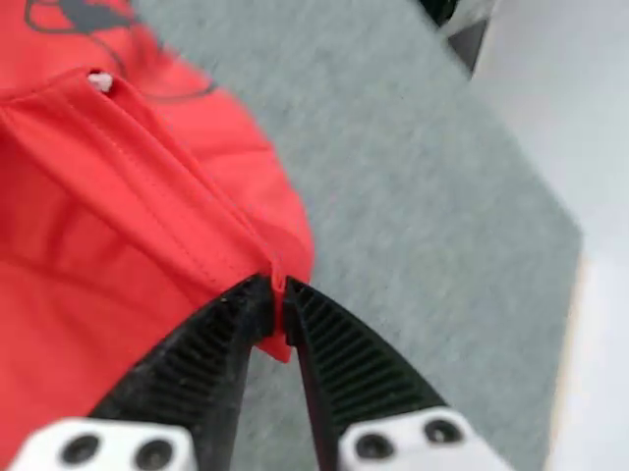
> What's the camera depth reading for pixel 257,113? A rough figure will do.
31 centimeters, roughly.
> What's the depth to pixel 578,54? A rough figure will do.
69 centimeters from the camera.
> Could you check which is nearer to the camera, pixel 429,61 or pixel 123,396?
Pixel 123,396 is closer.
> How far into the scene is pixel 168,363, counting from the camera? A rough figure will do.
It's 9 centimeters away.
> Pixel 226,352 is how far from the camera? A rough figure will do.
Its depth is about 10 centimeters.
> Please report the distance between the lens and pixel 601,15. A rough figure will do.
That's 70 centimeters.
